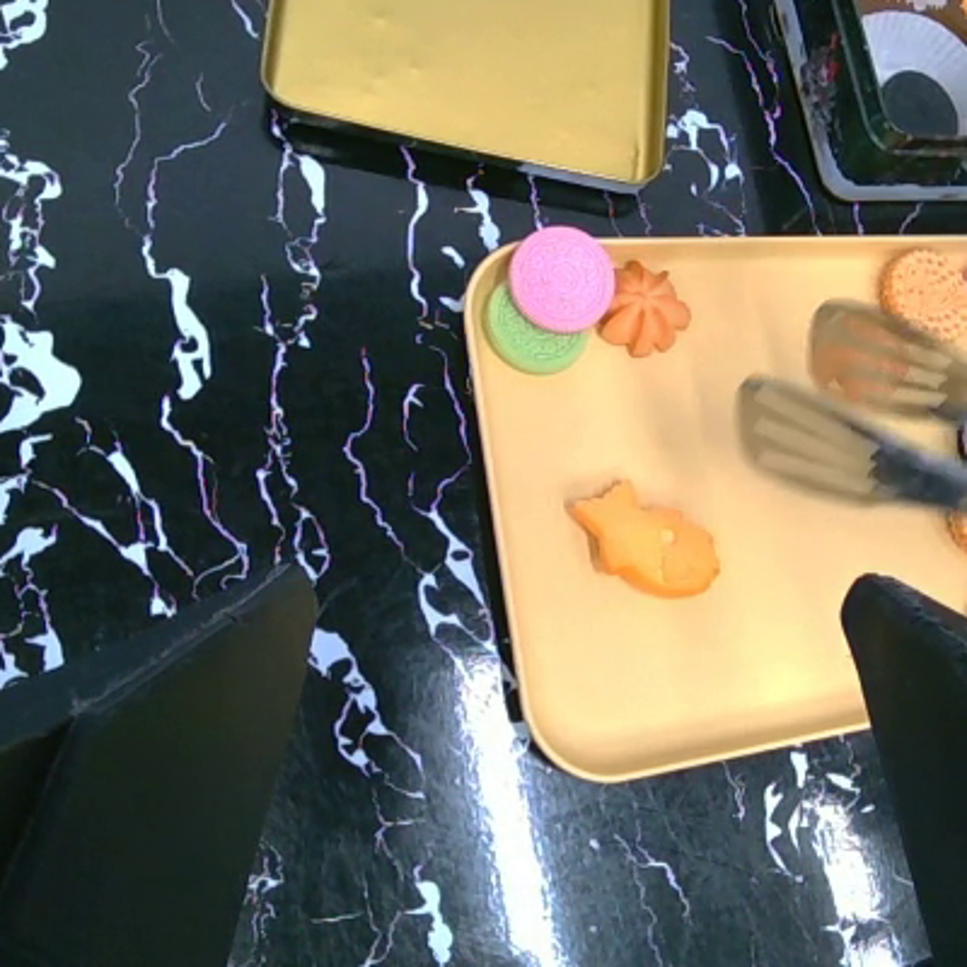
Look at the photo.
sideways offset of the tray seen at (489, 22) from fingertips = Left by 1.9 inches
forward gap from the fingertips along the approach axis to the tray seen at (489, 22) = 14.0 inches
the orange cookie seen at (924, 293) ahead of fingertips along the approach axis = 11.0 inches
